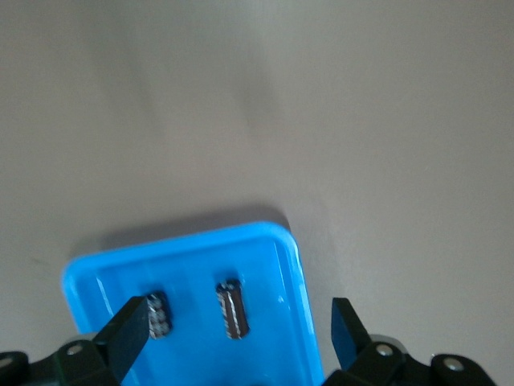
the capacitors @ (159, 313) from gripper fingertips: 8.7in
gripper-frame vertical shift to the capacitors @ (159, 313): 3.3in down
